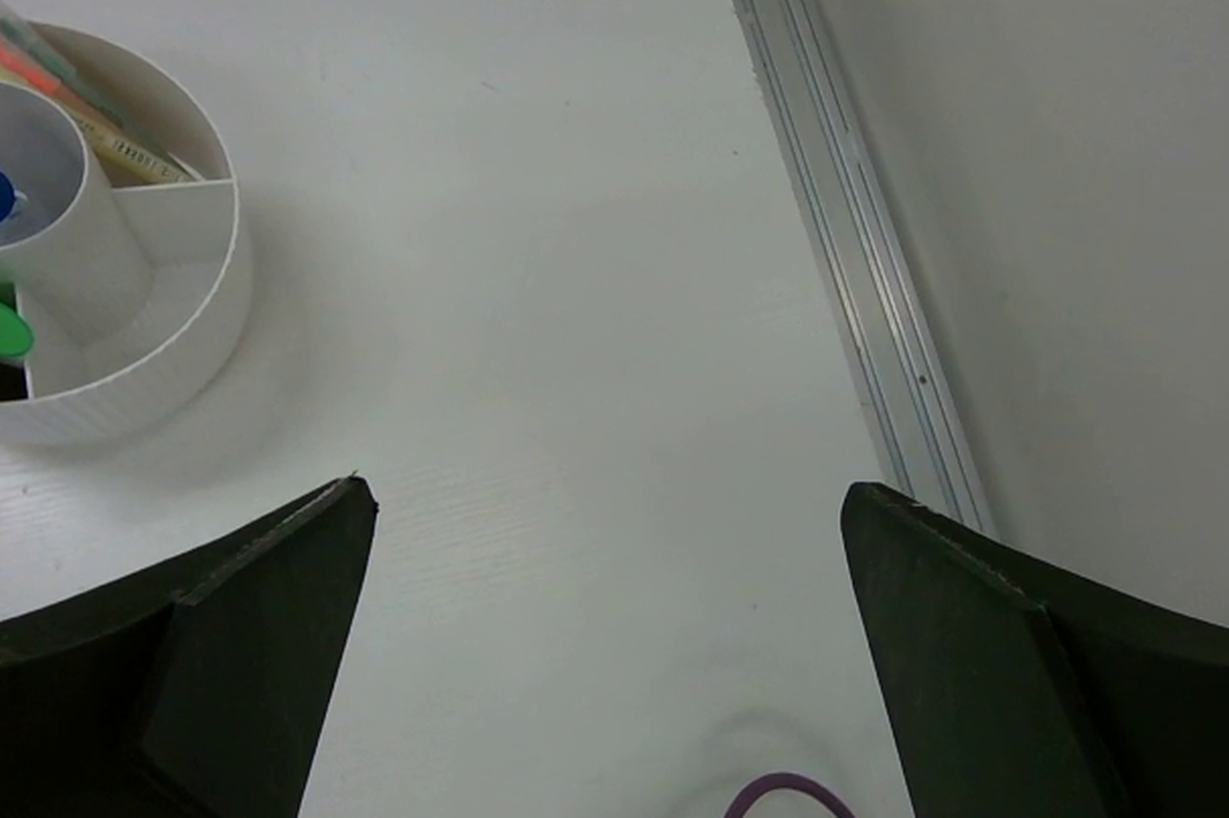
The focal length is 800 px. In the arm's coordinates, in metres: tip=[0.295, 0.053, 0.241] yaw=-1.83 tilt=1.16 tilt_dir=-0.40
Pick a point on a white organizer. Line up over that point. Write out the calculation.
White organizer: at (154, 359)
Where the gripper would land: (452, 572)
Error right in the picture: about -0.117 m
Error up in the picture: about 0.065 m
Picture right, in the arm's axes = (cos(yaw), sin(yaw)) = (cos(-1.83), sin(-1.83)) = (-0.256, -0.967)
Picture up, in the arm's axes = (-sin(yaw), cos(yaw)) = (0.967, -0.256)
Move = error right * picture right + error up * picture up = -0.117 * (-0.256, -0.967) + 0.065 * (0.967, -0.256) = (0.093, 0.096) m
Target = tip + move = (0.295, 0.053) + (0.093, 0.096) = (0.388, 0.149) m
Length of the move = sqrt(0.093^2 + 0.096^2) = 0.134 m
Lined up before moving (within 0.02 m)? 0.134 >= 0.02, so no
